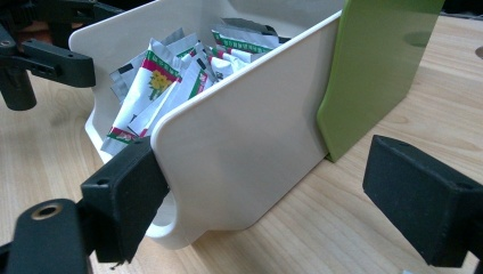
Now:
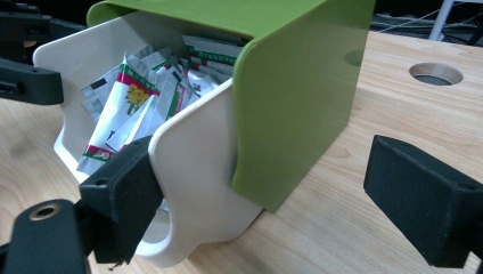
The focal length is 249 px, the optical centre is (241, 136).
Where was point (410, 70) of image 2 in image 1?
[476, 51]
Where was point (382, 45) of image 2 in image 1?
[449, 28]
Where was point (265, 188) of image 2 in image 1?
[336, 131]
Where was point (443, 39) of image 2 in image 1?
out of view
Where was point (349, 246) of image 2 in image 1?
hidden
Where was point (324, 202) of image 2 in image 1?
hidden
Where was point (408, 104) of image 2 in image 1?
[473, 81]
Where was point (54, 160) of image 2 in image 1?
hidden
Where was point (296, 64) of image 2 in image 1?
[384, 12]
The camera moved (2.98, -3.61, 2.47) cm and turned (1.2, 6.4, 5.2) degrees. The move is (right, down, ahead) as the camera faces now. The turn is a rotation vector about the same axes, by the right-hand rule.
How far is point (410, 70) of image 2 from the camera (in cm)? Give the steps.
Same point in image 1: (476, 51)
Lens distortion: small
Corrected for the turn = (476, 51) rotated by (-1.2, -6.4, -5.2) degrees = (420, 46)
Shift in y = 46 − 70 = -24 px
Pixels from centre = 46 − 136 = -90 px
Depth = (focal length × move down − pixels from centre × move ahead) / shift = (249 × (-3.61) − (-90) × 2.47) / (-24) = (-898.89 − (-222.3)) / (-24) = -676.59 / (-24) = 28.2 cm
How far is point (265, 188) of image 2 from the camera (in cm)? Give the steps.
Same point in image 1: (336, 131)
Lens distortion: small
Corrected for the turn = (336, 131) rotated by (-1.2, -6.4, -5.2) degrees = (305, 129)
Shift in y = 129 − 188 = -59 px
Pixels from centre = 129 − 136 = -7 px
Depth = (focal length × move down − pixels from centre × move ahead) / shift = (249 × (-3.61) − (-7) × 2.47) / (-59) = (-898.89 − (-17.29)) / (-59) = -881.6 / (-59) = 14.9 cm
